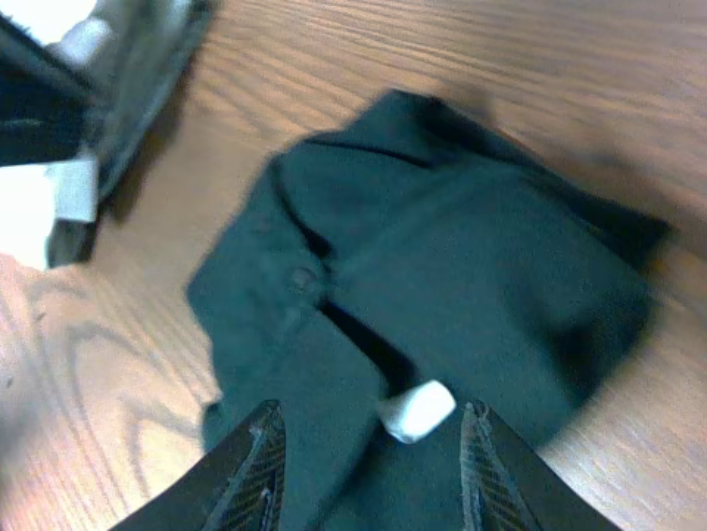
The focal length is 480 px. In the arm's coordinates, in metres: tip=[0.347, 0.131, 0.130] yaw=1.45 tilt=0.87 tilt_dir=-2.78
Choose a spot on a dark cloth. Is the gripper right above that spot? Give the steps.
Dark cloth: pixel (416, 263)
Where the gripper would land: (527, 429)
Gap right in the image: about -0.018 m
Gap up in the image: about 0.057 m
Image right, in the arm's axes = (cos(yaw), sin(yaw)) = (cos(1.45), sin(1.45)) = (0.121, 0.993)
Image up, in the arm's axes = (-sin(yaw), cos(yaw)) = (-0.993, 0.121)
Move = gap right * image right + gap up * image up = -0.018 * (0.121, 0.993) + 0.057 * (-0.993, 0.121) = (-0.059, -0.011) m
Target = tip + move = (0.347, 0.131) + (-0.059, -0.011) = (0.288, 0.120) m
Length of the move = sqrt((-0.059)^2 + (-0.011)^2) = 0.060 m
Lined up (within 0.02 m)? 0.060 >= 0.02, so no
